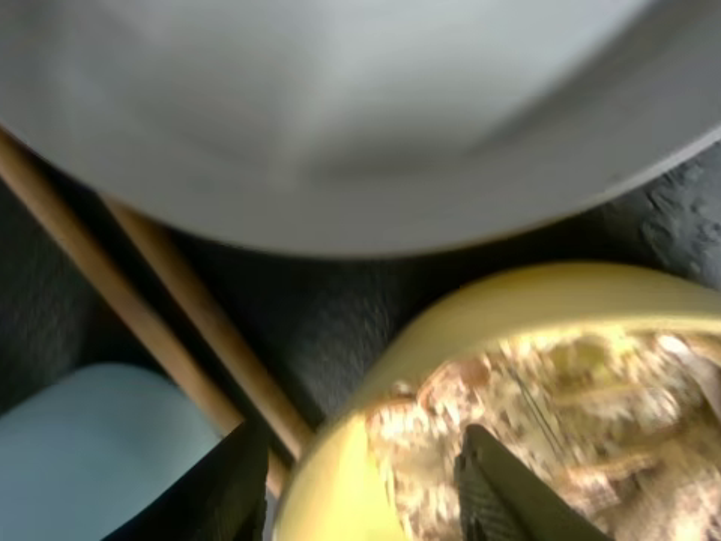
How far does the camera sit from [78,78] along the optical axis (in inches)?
4.00

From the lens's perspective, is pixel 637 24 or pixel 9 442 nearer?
pixel 637 24

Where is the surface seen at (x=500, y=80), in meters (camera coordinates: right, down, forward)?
(0.027, -0.037, 0.094)

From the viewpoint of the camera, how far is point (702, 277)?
0.339 ft

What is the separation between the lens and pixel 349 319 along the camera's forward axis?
12.4 centimetres

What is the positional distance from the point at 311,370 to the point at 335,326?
1.6cm

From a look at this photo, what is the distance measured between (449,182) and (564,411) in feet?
0.19

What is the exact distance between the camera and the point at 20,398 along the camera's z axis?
16.1 cm

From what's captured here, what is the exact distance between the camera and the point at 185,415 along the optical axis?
136mm

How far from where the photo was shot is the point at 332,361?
13.1 centimetres

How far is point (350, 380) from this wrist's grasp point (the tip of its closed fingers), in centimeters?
3.8

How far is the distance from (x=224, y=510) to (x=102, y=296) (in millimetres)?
80

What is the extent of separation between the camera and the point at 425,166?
0.338ft

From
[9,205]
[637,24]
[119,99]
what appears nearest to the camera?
[637,24]

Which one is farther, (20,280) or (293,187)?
(20,280)

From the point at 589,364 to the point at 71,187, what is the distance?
13.0cm

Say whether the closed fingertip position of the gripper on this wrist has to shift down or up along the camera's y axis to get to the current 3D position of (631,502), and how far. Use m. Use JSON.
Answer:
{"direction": "down", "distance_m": 0.018}

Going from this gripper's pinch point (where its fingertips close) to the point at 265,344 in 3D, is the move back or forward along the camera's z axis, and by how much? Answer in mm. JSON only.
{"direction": "forward", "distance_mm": 38}

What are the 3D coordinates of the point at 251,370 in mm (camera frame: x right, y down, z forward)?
(-30, 27, 132)

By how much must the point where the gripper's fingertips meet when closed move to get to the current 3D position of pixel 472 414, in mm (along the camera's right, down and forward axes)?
(27, -1, 19)

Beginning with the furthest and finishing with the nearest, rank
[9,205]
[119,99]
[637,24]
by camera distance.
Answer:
1. [9,205]
2. [119,99]
3. [637,24]

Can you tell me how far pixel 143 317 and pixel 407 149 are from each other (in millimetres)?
83

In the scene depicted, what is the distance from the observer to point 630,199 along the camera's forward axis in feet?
0.33

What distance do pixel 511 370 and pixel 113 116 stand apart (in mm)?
103

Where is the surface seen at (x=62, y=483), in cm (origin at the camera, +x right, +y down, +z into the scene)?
(-6.3, 4.5, 10.2)

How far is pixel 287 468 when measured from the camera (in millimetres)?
146
